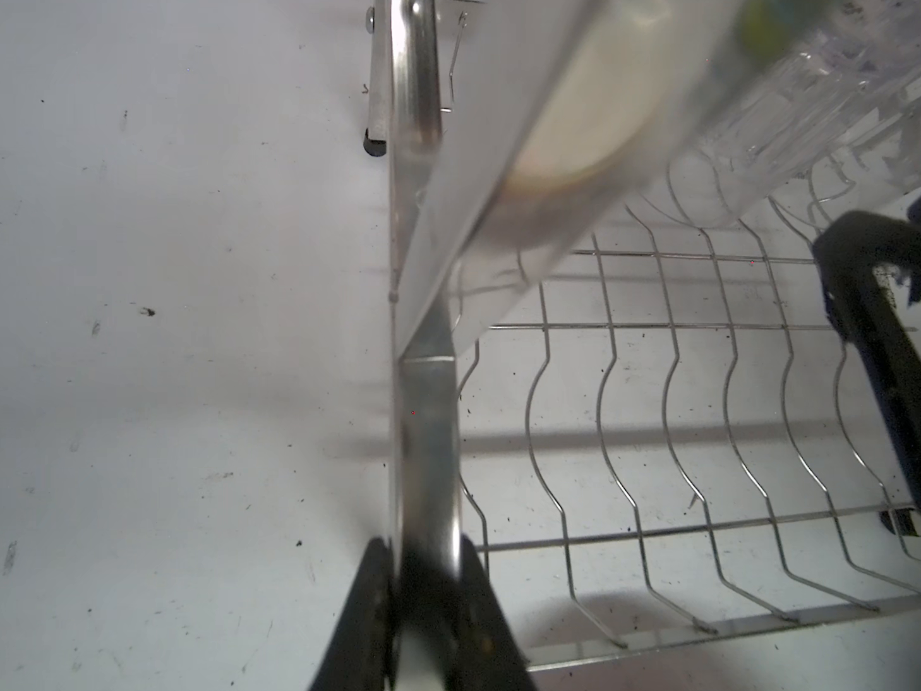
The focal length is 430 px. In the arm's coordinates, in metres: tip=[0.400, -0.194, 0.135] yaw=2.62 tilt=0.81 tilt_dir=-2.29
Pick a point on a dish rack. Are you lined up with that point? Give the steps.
Dish rack: at (687, 499)
Spot straight below the gripper: (414, 558)
Error right in the picture: about 0.174 m
Error up in the picture: about 0.001 m
Picture right, in the arm's axes = (cos(yaw), sin(yaw)) = (cos(2.62), sin(2.62)) = (-0.867, 0.498)
Picture up, in the arm's axes = (-sin(yaw), cos(yaw)) = (-0.498, -0.867)
Move = error right * picture right + error up * picture up = 0.174 * (-0.867, 0.498) + 0.001 * (-0.498, -0.867) = (-0.151, 0.086) m
Target = tip + move = (0.400, -0.194) + (-0.151, 0.086) = (0.249, -0.108) m
Length of the move = sqrt((-0.151)^2 + 0.086^2) = 0.174 m
Lined up (within 0.02 m)? 0.174 >= 0.02, so no
